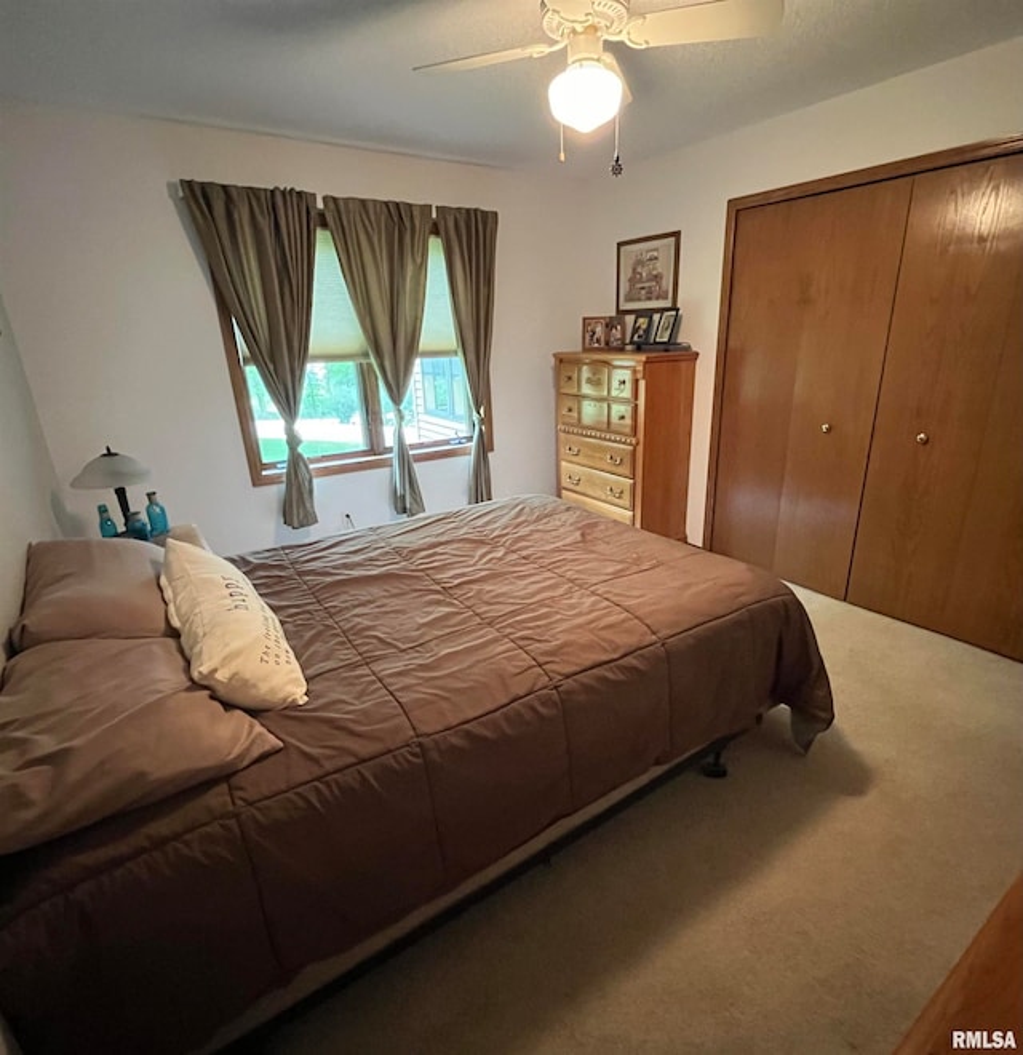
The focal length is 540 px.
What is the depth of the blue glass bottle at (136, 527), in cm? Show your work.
Opposite edges: (137, 511), (137, 539)
Actual size ≈ 13.0 cm
Size in pixels = 539 − 511 = 28 px
Distance = focal length × actual size / size in pixels = 540 × 13.0 / 28 = 250.7 cm
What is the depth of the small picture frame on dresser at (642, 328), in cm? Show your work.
Opposite edges: (646, 311), (637, 349)
Actual size ≈ 26.6 cm
Size in pixels = √((646 − 637)² + (349 − 311)²) = 39 px
Distance = focal length × actual size / size in pixels = 540 × 26.6 / 39 = 368.3 cm
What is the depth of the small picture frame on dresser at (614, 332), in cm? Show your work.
Opposite edges: (616, 314), (615, 349)
Actual size ≈ 24.6 cm
Size in pixels = √((616 − 615)² + (349 − 314)²) = 35 px
Distance = focal length × actual size / size in pixels = 540 × 24.6 / 35 = 379.5 cm
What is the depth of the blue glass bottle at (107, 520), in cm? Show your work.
Opposite edges: (101, 503), (110, 538)
Actual size ≈ 16.8 cm
Size in pixels = √((110 − 101)² + (538 − 503)²) = 36 px
Distance = focal length × actual size / size in pixels = 540 × 16.8 / 36 = 252.0 cm
